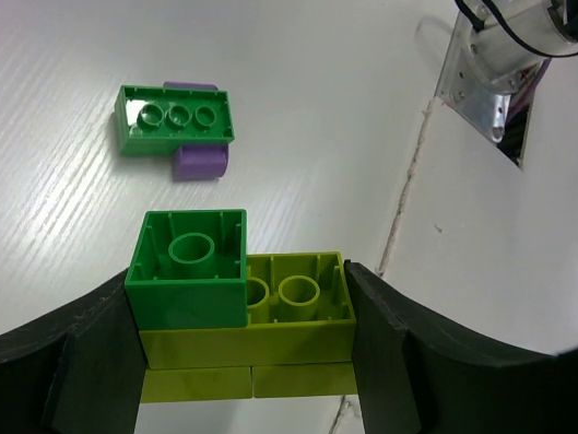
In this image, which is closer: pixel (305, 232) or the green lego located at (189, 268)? The green lego located at (189, 268) is in front.
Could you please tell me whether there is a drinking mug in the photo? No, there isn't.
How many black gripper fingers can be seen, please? Two gripper fingers.
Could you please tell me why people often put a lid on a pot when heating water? A lid keeps heat and steam in, so the water boils sooner.
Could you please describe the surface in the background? A smooth, pale grey surface.
